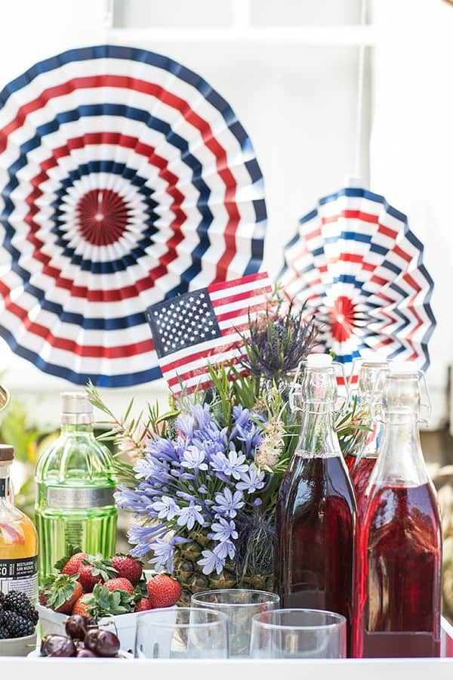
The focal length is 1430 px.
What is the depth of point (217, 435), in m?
1.52
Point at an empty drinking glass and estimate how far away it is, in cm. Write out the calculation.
Location: (298, 635)
Edge pixels: (251, 635), (345, 635)
Size in the image = 345 - 251 = 94 px
Physical size ≈ 8.5 cm
Depth = focal length * physical size / size in the image = 1430 * 8.5 / 94 = 129.3 cm
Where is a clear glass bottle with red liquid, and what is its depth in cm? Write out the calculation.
Location: (315, 504)
Edge pixels: (315, 608), (318, 354)
Size in the image = sqrt((318 - 315)^2 + (608 - 354)^2) = 254 px
Physical size ≈ 25.5 cm
Depth = focal length * physical size / size in the image = 1430 * 25.5 / 254 = 143.6 cm
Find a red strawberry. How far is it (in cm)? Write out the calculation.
Location: (60, 592)
Edge pixels: (41, 604), (78, 582)
Size in the image = sqrt((78 - 41)^2 + (604 - 582)^2) = 43 px
Physical size ≈ 4.5 cm
Depth = focal length * physical size / size in the image = 1430 * 4.5 / 43 = 149.7 cm
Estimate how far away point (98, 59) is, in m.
1.81
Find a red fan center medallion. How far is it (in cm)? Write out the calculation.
Location: (102, 216)
Edge pixels: (102, 189), (102, 245)
Size in the image = 245 - 189 = 56 px
Physical size ≈ 7.3 cm
Depth = focal length * physical size / size in the image = 1430 * 7.3 / 56 = 186.4 cm
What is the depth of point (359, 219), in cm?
200.1
